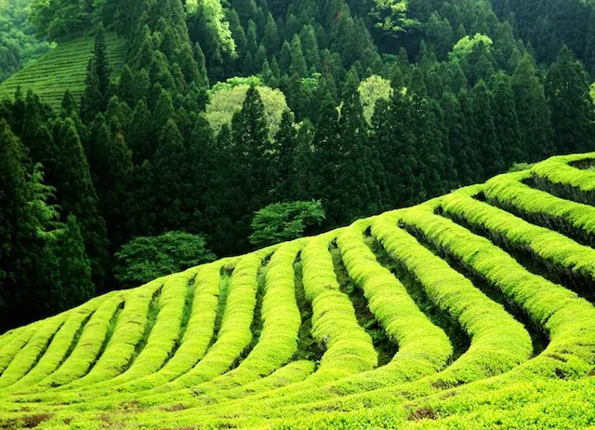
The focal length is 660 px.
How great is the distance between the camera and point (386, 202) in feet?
172

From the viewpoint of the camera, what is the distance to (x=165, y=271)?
4728 centimetres

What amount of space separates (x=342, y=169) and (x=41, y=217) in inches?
890

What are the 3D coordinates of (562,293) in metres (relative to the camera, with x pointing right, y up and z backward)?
(7.10, -2.10, -17.59)

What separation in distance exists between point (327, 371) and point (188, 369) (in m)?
6.39

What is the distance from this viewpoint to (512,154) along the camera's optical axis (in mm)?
59688

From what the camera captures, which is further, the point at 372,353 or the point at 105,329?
the point at 105,329

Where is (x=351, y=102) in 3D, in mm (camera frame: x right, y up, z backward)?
(4498, 9264, -54406)

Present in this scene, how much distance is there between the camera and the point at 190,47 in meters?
78.4

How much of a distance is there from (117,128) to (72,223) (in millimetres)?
15007

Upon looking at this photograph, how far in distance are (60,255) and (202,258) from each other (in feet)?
33.2

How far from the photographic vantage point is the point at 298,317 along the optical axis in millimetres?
23844

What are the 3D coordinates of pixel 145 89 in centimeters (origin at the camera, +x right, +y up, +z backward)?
(-1526, 1256, -6606)

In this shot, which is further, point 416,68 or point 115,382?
point 416,68

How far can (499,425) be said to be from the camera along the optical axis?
9086 millimetres

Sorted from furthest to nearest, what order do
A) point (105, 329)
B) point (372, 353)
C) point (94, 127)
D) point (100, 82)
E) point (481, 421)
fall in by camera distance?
point (100, 82)
point (94, 127)
point (105, 329)
point (372, 353)
point (481, 421)

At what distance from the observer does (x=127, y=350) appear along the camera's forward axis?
2578cm

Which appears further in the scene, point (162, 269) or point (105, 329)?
point (162, 269)

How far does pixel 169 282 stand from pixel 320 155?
22.3 metres

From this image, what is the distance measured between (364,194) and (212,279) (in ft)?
69.5

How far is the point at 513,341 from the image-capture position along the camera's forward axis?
1581 centimetres

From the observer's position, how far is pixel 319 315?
75.0 ft

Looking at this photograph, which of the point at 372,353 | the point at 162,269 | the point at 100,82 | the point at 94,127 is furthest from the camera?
the point at 100,82
